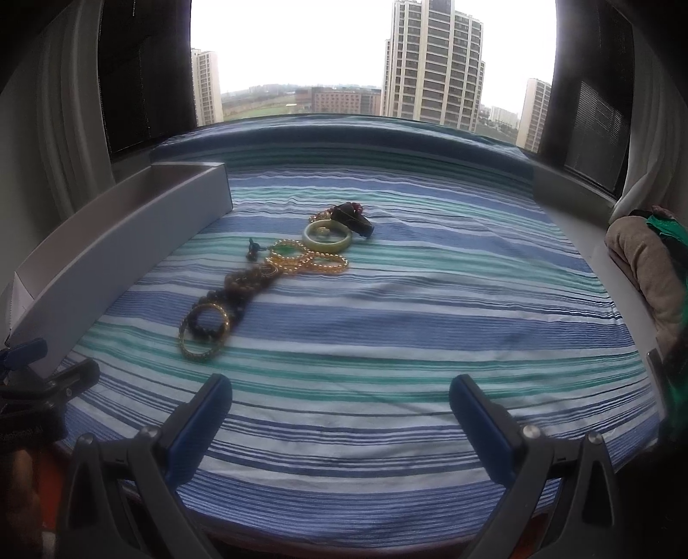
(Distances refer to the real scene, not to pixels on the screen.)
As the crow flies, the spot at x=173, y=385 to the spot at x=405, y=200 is 49.2 cm.
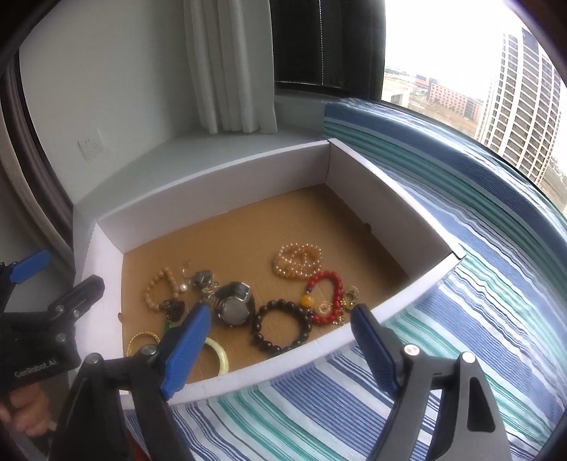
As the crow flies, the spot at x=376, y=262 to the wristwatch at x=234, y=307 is 21.6 cm.
